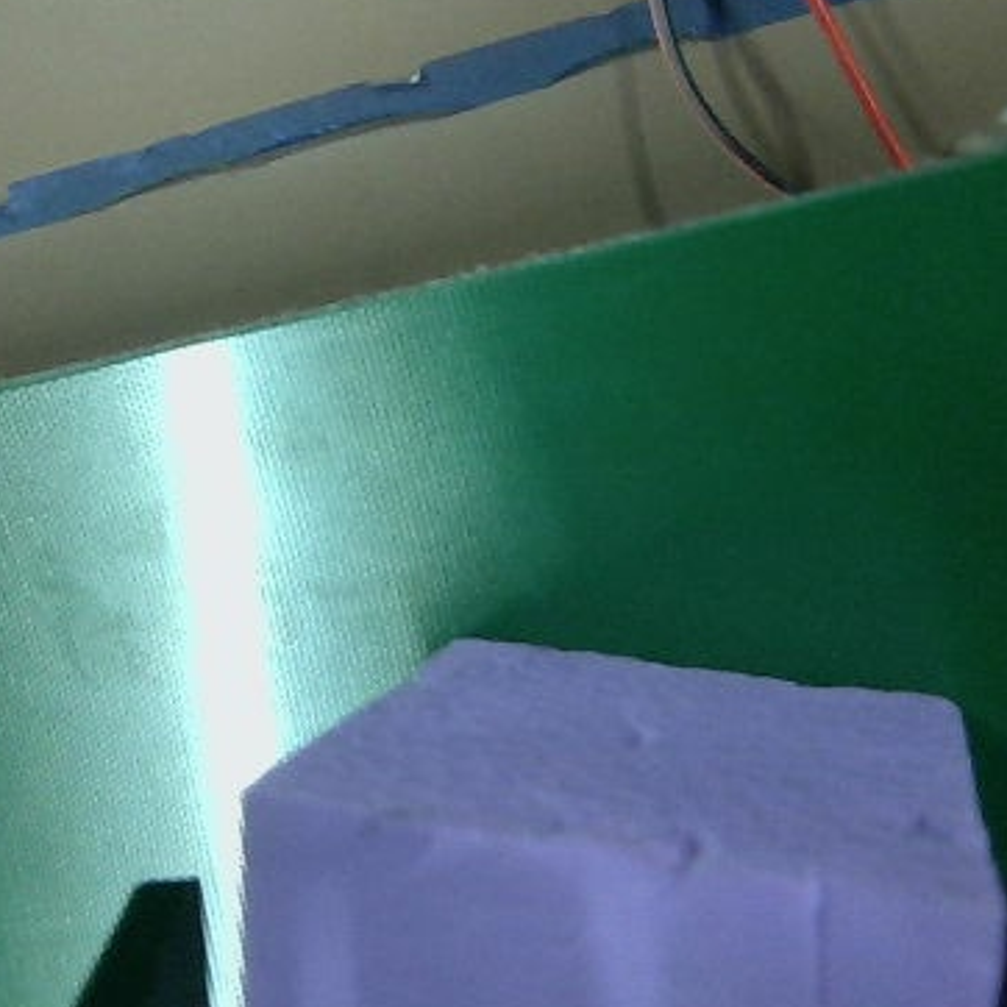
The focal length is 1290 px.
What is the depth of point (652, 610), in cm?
15.8
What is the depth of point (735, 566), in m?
0.155
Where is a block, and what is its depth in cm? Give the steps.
Pixel: (632, 894)
Edge pixels: (243, 877), (1000, 877)
Span in the image = 1000 - 243 = 757 px
Real span: about 6.6 cm
Depth = focal length * real span / span in the image = 1290 * 6.6 / 757 = 11.2 cm
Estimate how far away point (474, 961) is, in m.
0.114
